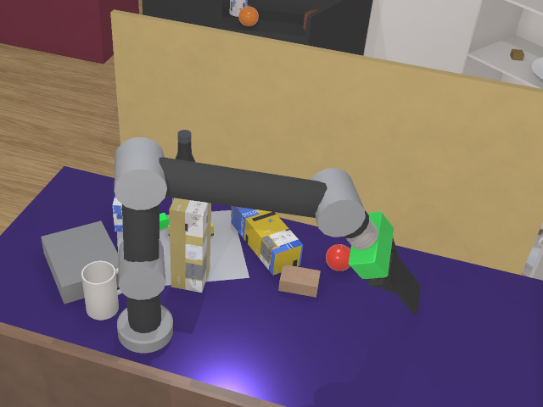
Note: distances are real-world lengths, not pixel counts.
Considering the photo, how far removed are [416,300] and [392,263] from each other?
127 mm

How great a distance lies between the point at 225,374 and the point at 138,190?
42.2cm

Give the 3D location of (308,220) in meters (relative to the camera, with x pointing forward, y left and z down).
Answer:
(2.092, -0.111, 0.052)

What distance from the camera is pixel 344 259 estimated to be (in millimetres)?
1505

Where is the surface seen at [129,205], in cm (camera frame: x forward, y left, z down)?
(110.1, 22.8, 0.3)

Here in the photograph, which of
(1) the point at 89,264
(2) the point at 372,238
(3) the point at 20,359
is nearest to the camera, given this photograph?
(3) the point at 20,359

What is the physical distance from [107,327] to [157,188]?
1.352 ft

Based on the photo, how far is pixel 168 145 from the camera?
2.07 metres

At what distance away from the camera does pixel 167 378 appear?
0.99m

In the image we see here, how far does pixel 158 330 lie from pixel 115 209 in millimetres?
346

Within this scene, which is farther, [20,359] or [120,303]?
[120,303]

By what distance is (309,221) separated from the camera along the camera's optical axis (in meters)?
2.09

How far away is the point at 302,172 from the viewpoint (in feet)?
6.54

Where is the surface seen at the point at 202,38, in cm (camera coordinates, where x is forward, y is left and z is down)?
(182.3, 18.3, -43.6)

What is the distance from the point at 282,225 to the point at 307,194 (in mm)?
400

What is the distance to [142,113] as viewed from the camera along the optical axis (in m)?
2.02

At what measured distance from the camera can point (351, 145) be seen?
6.209 ft

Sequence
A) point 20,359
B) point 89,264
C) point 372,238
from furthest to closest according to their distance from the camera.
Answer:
point 89,264
point 372,238
point 20,359

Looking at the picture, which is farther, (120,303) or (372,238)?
(120,303)

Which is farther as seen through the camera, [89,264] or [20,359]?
[89,264]

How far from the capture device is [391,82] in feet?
5.75

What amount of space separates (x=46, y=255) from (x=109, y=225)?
6.85 inches

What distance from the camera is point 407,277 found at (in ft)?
4.62
